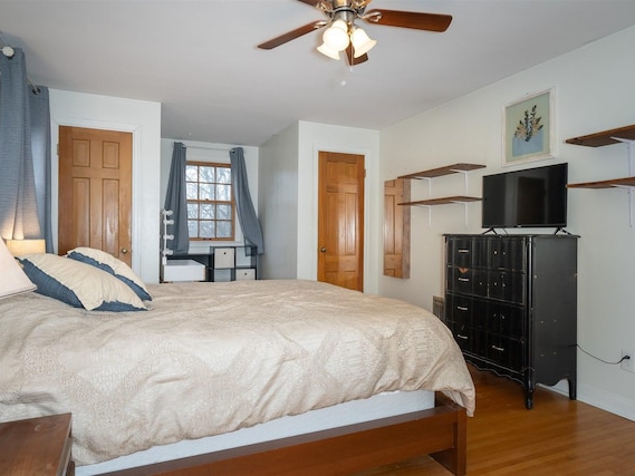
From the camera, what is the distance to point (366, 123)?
5005 millimetres

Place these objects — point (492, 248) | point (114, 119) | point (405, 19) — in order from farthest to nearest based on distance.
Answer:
point (114, 119), point (492, 248), point (405, 19)

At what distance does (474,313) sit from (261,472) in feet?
7.35

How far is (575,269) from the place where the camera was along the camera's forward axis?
2956 mm

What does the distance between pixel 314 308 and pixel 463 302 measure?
5.70 ft

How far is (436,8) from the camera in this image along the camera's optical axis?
8.11 feet

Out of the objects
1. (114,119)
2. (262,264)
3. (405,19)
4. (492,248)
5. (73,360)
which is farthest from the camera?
(262,264)

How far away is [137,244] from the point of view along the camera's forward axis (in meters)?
4.25

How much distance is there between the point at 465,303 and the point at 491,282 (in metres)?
0.33

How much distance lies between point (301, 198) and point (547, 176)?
268cm

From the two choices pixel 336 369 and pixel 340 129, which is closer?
pixel 336 369

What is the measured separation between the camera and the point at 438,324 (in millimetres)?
1974

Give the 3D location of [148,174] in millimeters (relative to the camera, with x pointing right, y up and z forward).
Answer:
(-1777, 671, 4271)

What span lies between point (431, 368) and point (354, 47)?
1.72 metres

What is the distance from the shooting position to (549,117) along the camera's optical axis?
317cm

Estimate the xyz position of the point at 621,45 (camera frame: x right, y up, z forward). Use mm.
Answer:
(2035, 1295, 2719)

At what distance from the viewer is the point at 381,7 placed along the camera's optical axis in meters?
2.49

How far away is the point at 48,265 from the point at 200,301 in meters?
0.74

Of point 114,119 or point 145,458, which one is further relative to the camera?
point 114,119

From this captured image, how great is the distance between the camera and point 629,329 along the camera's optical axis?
2.65 m

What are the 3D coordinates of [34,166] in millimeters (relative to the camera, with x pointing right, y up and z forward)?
(-2284, 576, 3263)

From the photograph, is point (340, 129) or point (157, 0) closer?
point (157, 0)

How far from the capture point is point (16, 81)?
286 cm
